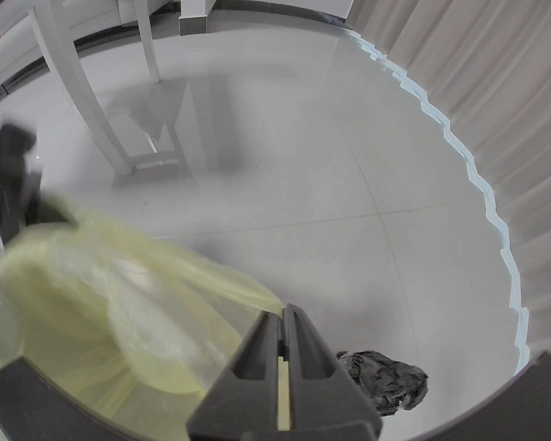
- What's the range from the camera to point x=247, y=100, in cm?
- About 47.5 cm.
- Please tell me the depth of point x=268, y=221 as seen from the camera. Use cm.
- About 34.5 cm.
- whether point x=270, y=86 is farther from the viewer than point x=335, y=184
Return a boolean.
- True
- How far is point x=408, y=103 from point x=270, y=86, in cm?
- About 69.8 cm.
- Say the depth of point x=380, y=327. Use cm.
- About 29.9 cm.
